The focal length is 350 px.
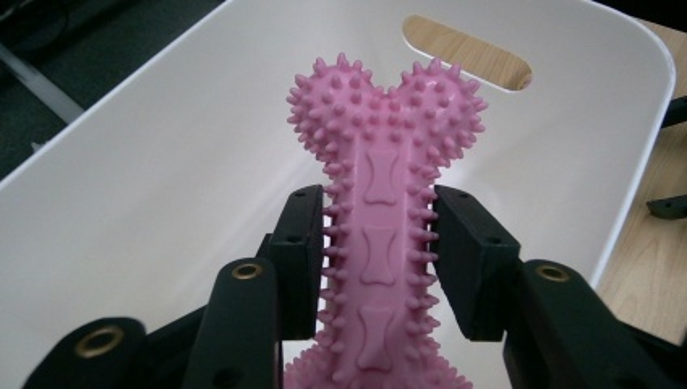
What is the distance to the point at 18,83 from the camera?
1.296 m

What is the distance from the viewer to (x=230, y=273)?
66 mm

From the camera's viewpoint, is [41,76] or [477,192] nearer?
[477,192]

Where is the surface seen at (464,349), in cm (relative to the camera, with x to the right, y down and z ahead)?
(7.5, 9.6, 21.8)

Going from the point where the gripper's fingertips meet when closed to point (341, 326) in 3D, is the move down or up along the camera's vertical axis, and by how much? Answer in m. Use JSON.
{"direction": "down", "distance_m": 0.020}

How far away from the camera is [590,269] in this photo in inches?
4.12

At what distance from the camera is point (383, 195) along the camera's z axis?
0.078 m

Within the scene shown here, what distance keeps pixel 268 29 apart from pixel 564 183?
181 mm

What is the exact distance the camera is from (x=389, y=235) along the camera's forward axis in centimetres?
7.7

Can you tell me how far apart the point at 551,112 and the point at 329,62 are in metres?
0.143

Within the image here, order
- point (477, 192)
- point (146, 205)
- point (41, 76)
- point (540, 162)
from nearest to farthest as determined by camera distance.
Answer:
point (146, 205)
point (540, 162)
point (477, 192)
point (41, 76)

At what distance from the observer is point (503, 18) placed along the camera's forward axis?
17.7 cm

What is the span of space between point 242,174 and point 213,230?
0.044m

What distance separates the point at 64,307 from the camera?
0.162 metres

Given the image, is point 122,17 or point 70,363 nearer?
point 70,363

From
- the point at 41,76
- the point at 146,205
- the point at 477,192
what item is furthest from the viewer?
the point at 41,76

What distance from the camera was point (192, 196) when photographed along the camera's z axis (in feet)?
0.688

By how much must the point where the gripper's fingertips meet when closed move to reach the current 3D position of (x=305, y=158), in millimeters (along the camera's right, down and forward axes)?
(-40, -37, 169)

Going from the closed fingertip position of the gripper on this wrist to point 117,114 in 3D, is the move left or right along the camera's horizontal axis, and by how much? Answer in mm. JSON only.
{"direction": "left", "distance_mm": 107}

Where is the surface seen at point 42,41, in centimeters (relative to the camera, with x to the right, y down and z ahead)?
(-120.7, -61.7, 140.2)

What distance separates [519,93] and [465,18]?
53 millimetres

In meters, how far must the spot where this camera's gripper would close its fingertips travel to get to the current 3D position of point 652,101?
0.117

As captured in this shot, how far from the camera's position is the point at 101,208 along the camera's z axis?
16.3 cm

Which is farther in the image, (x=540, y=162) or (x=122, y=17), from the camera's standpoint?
(x=122, y=17)

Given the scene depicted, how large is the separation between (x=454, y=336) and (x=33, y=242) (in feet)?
0.738

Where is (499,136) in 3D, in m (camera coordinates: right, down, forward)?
(0.104, -0.039, 0.235)

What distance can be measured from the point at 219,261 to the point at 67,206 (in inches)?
4.55
